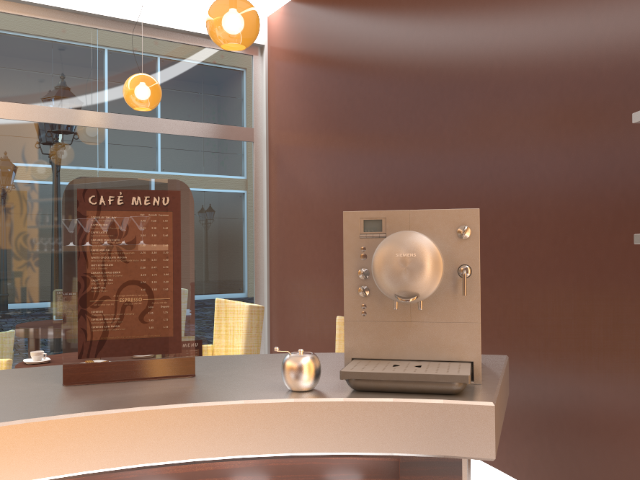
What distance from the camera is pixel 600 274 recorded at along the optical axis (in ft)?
9.21

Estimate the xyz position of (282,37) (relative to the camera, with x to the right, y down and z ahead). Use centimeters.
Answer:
(-38, -201, 638)

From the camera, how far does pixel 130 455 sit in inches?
42.2

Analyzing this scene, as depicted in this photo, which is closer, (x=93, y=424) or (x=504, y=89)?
(x=93, y=424)

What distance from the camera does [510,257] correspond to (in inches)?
138

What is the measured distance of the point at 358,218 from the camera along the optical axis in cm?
128

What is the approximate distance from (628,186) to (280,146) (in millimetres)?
4211

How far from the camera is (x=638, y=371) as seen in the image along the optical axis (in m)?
2.57

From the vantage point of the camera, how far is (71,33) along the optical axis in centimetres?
576

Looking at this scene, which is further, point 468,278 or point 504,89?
point 504,89

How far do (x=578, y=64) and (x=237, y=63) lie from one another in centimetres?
427

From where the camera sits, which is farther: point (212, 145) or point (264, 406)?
point (212, 145)

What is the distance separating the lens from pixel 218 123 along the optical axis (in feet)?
21.2

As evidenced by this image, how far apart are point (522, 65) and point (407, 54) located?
1.31 meters

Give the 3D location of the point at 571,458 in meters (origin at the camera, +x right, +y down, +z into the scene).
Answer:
(1.20, 1.04, 3.02)

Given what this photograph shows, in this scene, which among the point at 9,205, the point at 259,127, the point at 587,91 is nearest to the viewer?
the point at 587,91

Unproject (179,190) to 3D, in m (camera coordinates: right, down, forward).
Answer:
(-0.30, -0.10, 1.36)

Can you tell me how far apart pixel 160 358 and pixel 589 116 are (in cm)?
234

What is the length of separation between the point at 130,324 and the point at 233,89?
5.52 meters

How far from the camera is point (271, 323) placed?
6.58 m

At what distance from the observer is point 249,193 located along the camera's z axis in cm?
662

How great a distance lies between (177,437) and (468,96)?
3.28m

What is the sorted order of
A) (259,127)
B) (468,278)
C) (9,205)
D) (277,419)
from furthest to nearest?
(259,127) → (9,205) → (468,278) → (277,419)
